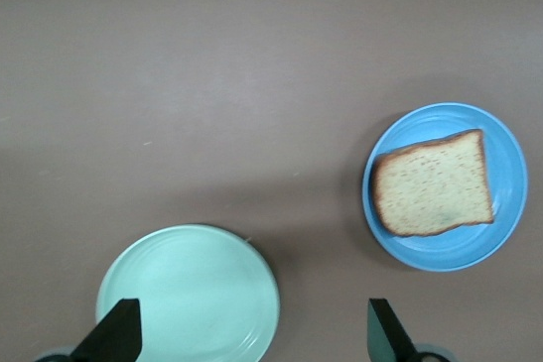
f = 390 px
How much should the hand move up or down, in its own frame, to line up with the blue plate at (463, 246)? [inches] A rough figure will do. Down by 3 inches.
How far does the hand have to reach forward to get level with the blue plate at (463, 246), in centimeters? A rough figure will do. Around 29 centimeters.
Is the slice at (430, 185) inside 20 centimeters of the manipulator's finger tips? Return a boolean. False
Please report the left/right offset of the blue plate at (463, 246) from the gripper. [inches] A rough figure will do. Right by 9 inches.
